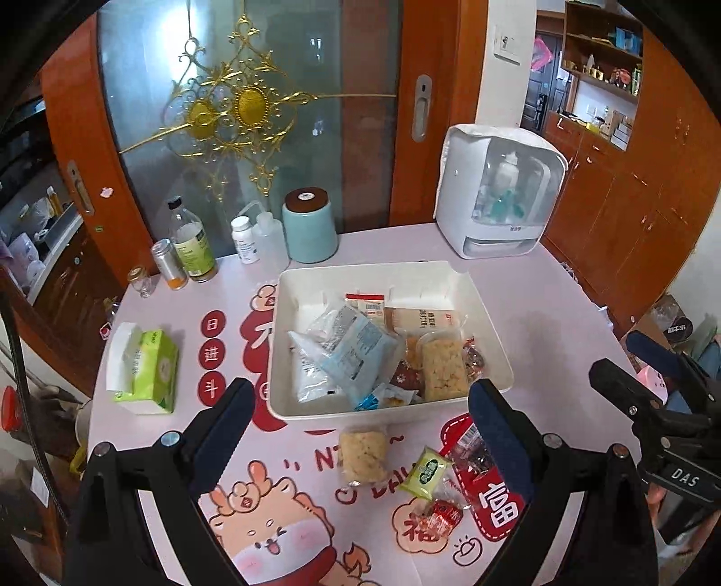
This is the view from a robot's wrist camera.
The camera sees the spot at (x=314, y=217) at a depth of 19.9in.
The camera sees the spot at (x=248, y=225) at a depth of 20.8in.
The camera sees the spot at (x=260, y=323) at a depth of 19.1in.
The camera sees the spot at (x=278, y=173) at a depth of 21.1in.
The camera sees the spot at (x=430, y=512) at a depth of 10.6in.
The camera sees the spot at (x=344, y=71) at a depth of 15.9in.
